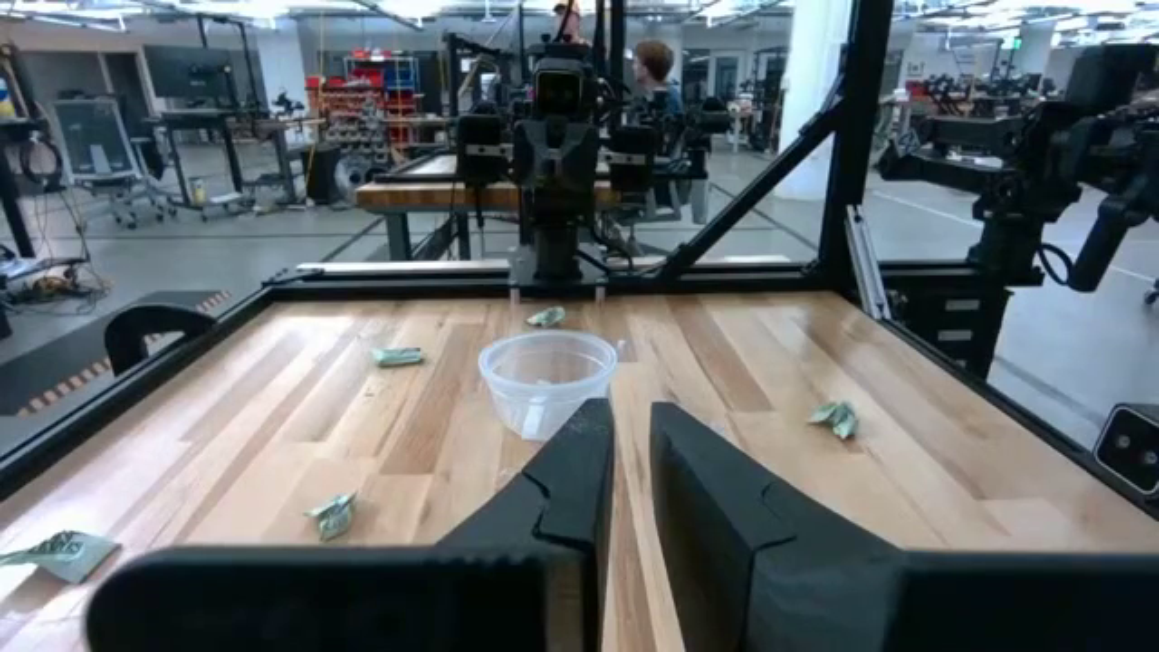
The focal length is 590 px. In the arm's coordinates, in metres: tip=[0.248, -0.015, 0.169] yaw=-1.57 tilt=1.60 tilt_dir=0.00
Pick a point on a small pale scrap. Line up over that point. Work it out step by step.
Small pale scrap: pixel (69, 553)
Spot straight below the gripper: below the image
Error right in the image ≈ -0.301 m
Error up in the image ≈ 0.171 m
Image right, in the arm's axes = (cos(yaw), sin(yaw)) = (cos(-1.57), sin(-1.57)) = (0.001, -1.000)
Image up, in the arm's axes = (-sin(yaw), cos(yaw)) = (1.000, 0.001)
Move = error right * image right + error up * image up = -0.301 * (0.001, -1.000) + 0.171 * (1.000, 0.001) = (0.171, 0.301) m
Target = tip + move = (0.248, -0.015) + (0.171, 0.301) = (0.419, 0.286) m
Distance to move = sqrt(0.171^2 + 0.301^2) = 0.346 m
Lined up to begin with (within 0.02 m)? 0.346 >= 0.02, so no
